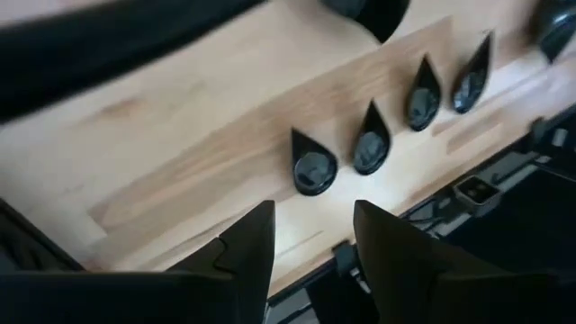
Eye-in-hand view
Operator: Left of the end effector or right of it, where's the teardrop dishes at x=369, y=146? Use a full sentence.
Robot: Relative to my fingers, the teardrop dishes at x=369, y=146 is on my right.
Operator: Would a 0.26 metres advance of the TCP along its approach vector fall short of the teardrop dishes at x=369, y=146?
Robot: No.
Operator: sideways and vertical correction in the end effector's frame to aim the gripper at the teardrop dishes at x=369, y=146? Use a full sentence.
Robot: To center the teardrop dishes at x=369, y=146 on the tool axis, the gripper moves 0.071 metres right and 0.029 metres down.
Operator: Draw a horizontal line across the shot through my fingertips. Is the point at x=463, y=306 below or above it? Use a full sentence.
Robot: The point at x=463, y=306 appears below the fingertips in the shot.
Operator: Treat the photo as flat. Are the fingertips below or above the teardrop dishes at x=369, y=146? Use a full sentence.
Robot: In the photo, the fingertips are below the teardrop dishes at x=369, y=146.
